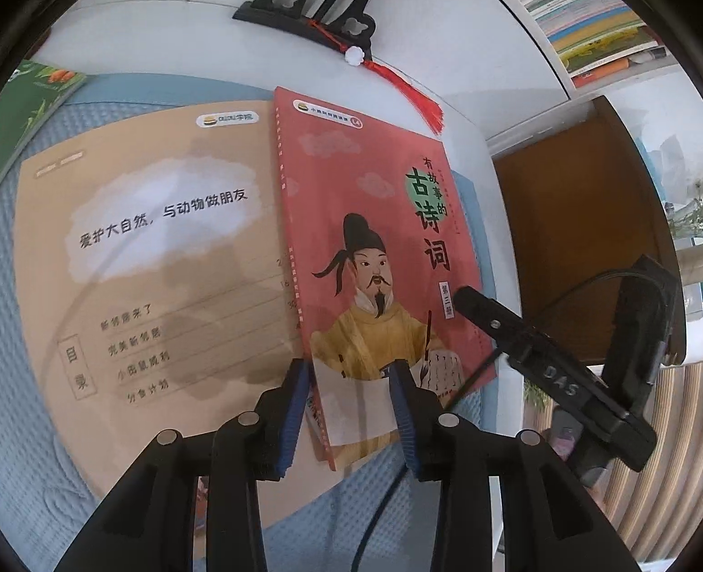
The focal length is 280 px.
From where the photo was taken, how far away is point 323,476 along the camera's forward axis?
4.87 inches

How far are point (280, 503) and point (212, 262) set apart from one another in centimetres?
12.4

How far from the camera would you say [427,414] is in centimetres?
8.1

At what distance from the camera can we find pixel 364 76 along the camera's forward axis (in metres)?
0.228

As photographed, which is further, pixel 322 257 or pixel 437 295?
pixel 437 295

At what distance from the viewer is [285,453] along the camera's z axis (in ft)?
0.224

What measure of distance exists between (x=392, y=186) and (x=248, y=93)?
12.4cm

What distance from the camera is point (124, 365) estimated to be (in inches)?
3.27

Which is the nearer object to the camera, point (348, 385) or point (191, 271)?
point (191, 271)

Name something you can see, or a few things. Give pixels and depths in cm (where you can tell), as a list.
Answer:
- tan book [145, 246]: 9.7 cm
- red poetry book [367, 246]: 16.5 cm
- bench [504, 242]: 31.5 cm
- green book [28, 106]

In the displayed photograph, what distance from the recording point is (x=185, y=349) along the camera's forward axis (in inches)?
3.94

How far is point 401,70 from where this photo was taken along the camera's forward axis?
0.295 m

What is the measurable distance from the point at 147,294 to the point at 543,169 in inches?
20.43

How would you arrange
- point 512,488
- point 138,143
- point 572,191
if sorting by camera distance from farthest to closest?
point 572,191
point 138,143
point 512,488

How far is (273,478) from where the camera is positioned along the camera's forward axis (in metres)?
0.063

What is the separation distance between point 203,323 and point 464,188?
0.905 feet

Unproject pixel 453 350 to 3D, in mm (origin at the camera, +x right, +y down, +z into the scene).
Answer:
(76, 47, 194)

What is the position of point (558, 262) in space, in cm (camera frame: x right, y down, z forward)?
(31.0, -3.8, 33.3)
